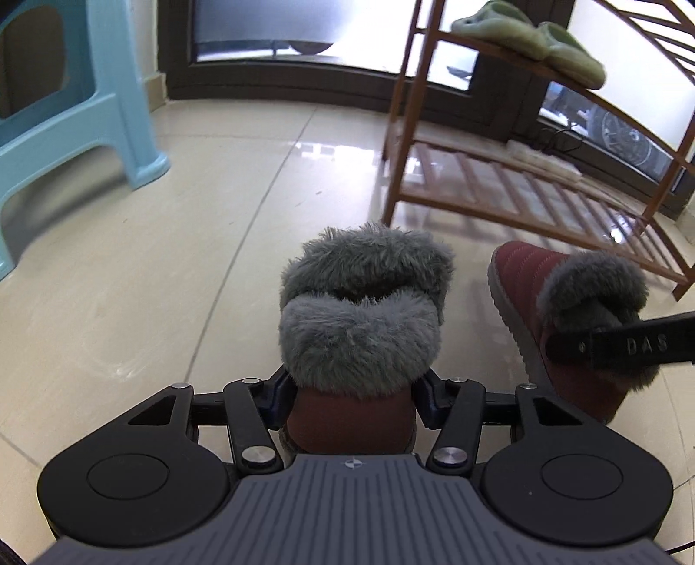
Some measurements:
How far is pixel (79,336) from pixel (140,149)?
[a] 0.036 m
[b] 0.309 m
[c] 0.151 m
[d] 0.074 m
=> [b]
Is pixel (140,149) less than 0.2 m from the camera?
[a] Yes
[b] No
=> [b]
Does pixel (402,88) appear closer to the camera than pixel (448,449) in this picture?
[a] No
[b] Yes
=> [a]
